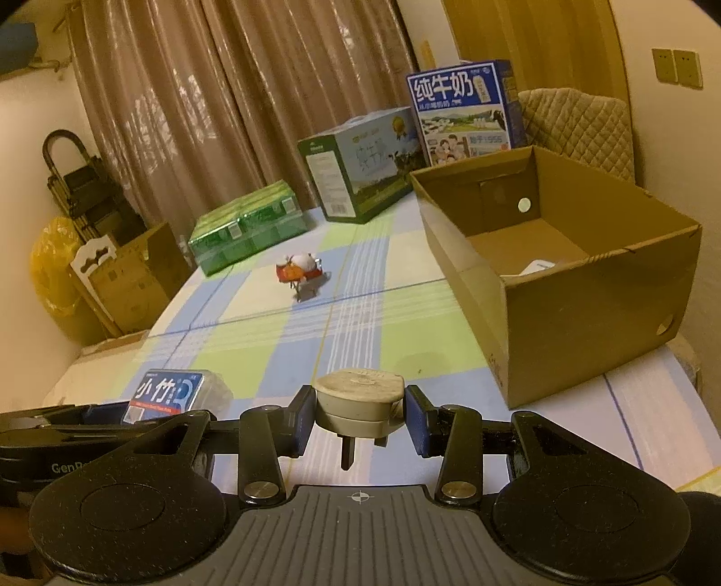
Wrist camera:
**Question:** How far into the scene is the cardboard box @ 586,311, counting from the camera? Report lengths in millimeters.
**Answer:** Its depth is about 206 mm.

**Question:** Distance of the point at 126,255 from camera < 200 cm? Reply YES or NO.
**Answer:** YES

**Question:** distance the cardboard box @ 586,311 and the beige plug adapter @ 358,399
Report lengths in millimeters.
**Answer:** About 188 mm, straight-line.

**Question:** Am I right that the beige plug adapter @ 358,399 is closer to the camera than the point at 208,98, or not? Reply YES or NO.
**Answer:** YES

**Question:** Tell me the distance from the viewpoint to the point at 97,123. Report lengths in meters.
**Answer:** The camera is 1.394 m from the point at 97,123.

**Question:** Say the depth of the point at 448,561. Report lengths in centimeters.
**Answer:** It's 4.0 cm away.

